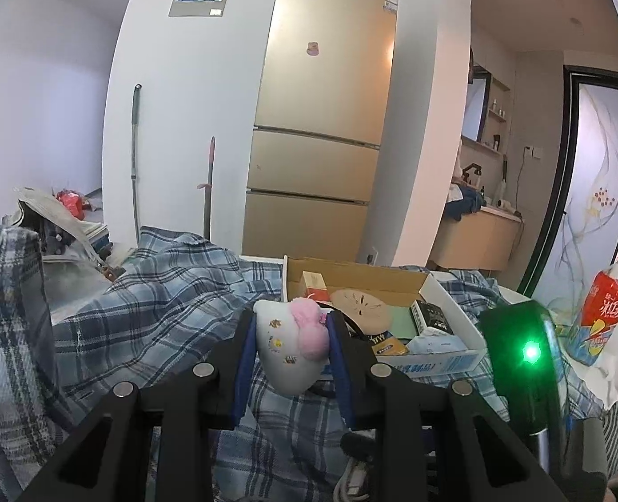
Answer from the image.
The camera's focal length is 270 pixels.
- line length point [360, 283] to the squashy plush toy at [292, 348] (mm): 315
- point [72, 261] camera range (mm): 239
- less depth (point [229, 468] vs the squashy plush toy at [292, 348]): squashy plush toy at [292, 348]
- point [272, 212] observed depth (mm): 1092
- point [267, 110] depth from viewpoint (mm): 922
- nearer to lens (point [509, 185] / point [360, 283]): point [360, 283]
- point [448, 103] camera distance (mm): 1100
